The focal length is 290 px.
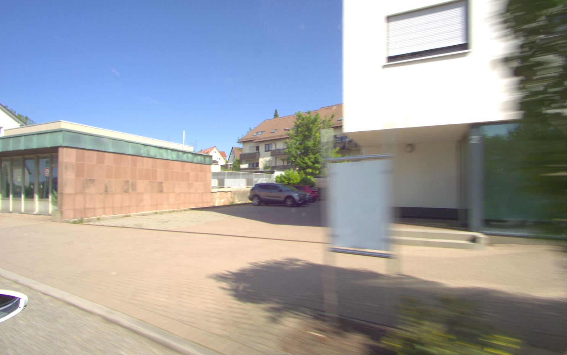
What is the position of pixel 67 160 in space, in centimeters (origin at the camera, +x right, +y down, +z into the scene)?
(-854, -86, 1145)

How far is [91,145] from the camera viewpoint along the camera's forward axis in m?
12.2

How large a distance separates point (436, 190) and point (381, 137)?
2.75m

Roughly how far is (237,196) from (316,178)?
9.24 m

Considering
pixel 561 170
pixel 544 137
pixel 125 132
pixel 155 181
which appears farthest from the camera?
pixel 125 132

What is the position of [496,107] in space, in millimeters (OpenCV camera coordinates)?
(4813, -1635, 6570)

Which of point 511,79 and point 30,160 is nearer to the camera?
point 511,79

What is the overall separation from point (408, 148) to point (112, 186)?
12475 mm

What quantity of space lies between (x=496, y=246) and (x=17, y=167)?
68.1 ft

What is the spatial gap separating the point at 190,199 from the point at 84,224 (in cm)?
741

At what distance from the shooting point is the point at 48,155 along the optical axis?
14647 millimetres

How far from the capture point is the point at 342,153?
4033 cm

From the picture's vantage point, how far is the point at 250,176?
29577 mm

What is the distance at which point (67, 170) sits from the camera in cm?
1146

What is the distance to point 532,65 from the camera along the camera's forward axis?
198 cm

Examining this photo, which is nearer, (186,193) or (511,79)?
(511,79)

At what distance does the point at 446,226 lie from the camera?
308 inches

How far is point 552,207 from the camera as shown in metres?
2.01

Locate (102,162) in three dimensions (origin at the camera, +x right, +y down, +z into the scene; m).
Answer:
(-7.96, -0.84, 12.71)

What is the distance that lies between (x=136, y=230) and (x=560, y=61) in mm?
10172

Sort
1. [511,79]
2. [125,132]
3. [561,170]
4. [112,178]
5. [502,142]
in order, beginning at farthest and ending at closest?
[125,132]
[112,178]
[502,142]
[511,79]
[561,170]

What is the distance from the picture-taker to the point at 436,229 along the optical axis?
7257mm

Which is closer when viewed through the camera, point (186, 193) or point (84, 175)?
point (84, 175)
